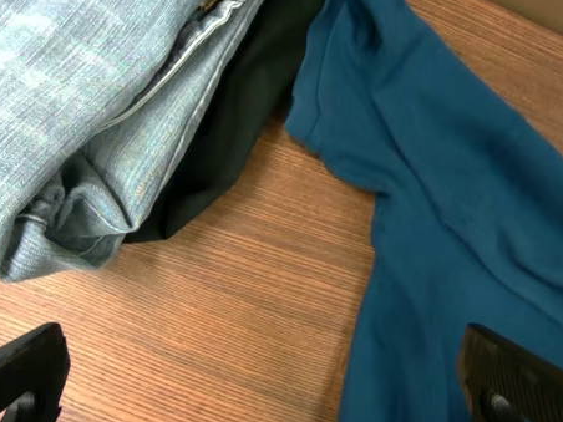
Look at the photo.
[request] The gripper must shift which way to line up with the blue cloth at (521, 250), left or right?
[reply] right
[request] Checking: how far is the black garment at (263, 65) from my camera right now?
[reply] 0.246m
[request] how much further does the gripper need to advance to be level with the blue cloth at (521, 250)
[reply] 0.171m
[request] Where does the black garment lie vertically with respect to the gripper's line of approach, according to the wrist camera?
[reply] up: 0.038m
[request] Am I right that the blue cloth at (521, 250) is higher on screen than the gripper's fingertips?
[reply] yes
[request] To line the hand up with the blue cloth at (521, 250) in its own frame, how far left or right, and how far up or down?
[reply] right: 0.183m and down: 0.085m
